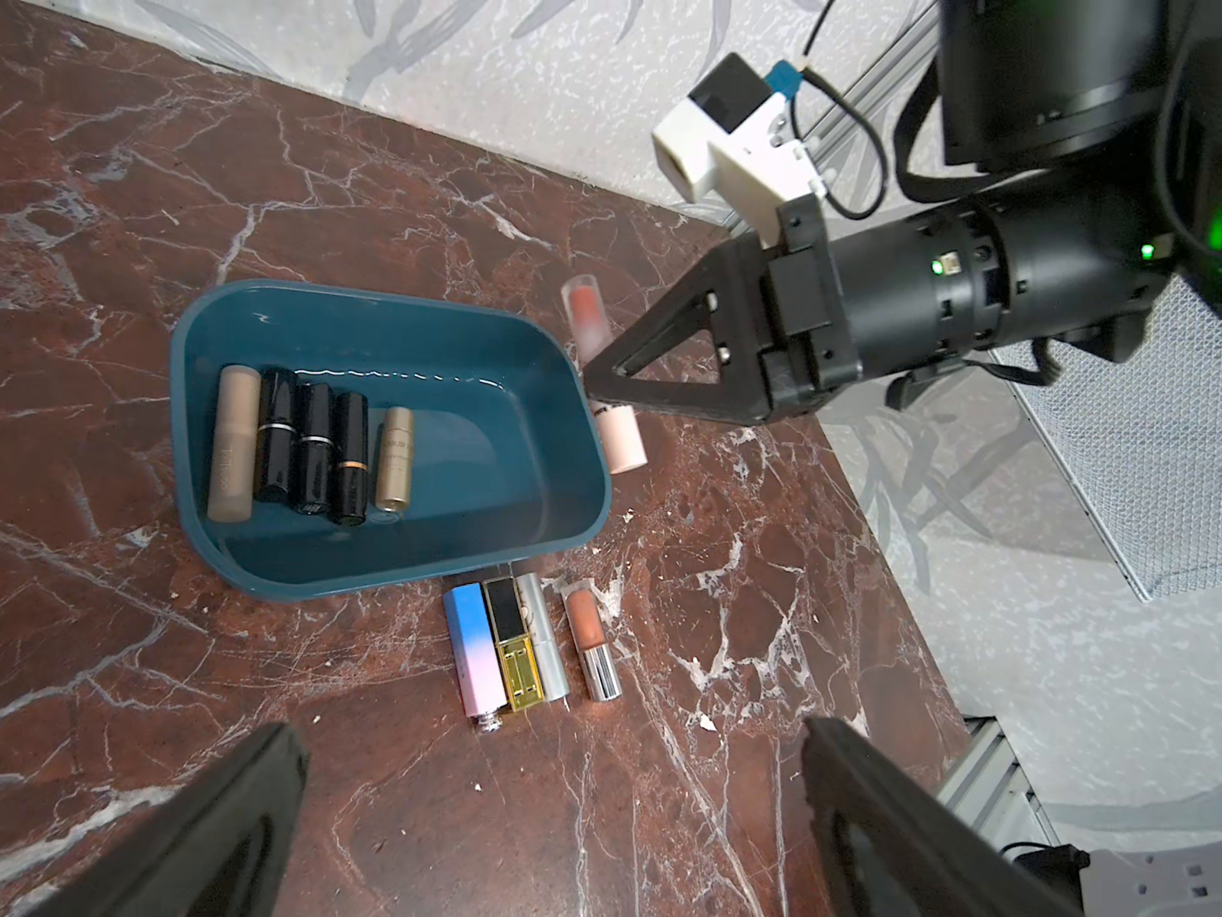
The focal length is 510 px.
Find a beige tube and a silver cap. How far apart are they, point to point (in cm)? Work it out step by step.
Beige tube: at (239, 393), depth ≈ 29.3 cm
Silver cap: at (600, 673), depth ≈ 34.7 cm
Gap in the image plane ≈ 27.2 cm
Depth gap = 34.7 - 29.3 = 5.4 cm
Total distance = √(gap in the image plane² + depth gap²) = √(27.2² + 5.4²) = 27.7 cm
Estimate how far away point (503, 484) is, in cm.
38.8
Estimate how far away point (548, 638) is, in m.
0.337
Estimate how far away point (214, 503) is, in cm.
26.8
